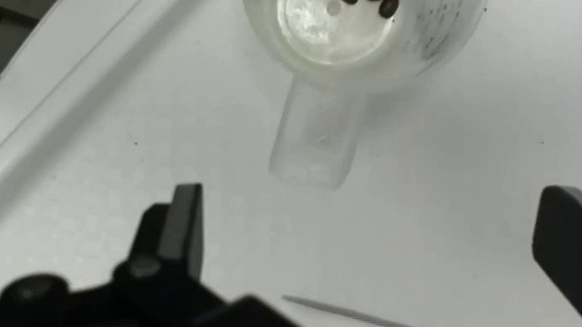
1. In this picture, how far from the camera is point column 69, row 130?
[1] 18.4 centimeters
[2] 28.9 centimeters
[2]
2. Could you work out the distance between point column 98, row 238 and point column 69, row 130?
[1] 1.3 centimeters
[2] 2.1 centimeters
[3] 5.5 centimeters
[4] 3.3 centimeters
[3]
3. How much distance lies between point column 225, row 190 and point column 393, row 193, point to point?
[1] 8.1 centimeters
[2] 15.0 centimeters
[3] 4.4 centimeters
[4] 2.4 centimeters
[1]
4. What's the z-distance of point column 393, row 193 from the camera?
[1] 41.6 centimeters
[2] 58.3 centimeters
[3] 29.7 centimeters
[3]
